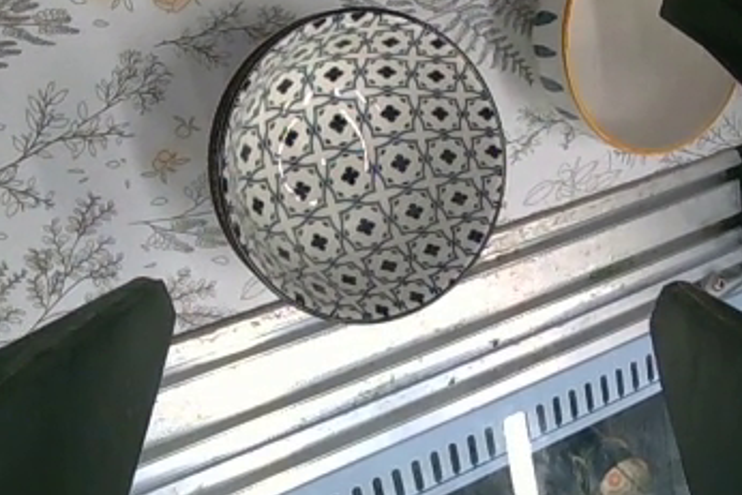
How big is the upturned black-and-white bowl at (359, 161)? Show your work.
True span ~ 11.4 cm
Edge pixels: (359, 7), (359, 322)
Apparent span = 322 - 7 = 315 px
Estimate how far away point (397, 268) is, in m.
0.333
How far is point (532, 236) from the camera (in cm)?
43.3
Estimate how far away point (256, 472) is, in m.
0.381
